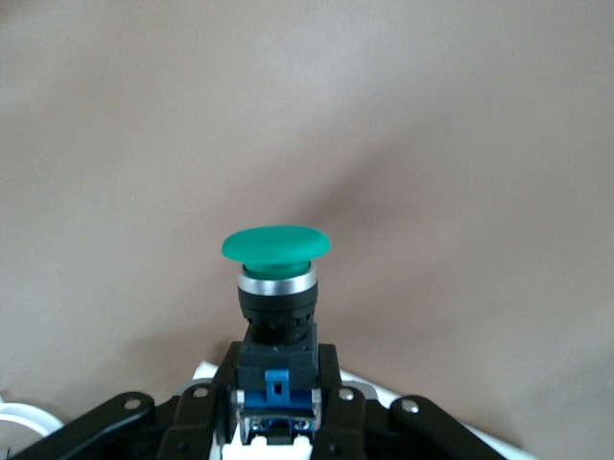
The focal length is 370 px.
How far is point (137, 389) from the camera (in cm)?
55.2
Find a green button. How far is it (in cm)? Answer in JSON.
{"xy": [275, 251], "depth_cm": 12.9}
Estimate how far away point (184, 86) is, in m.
0.41
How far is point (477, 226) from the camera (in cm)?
44.5
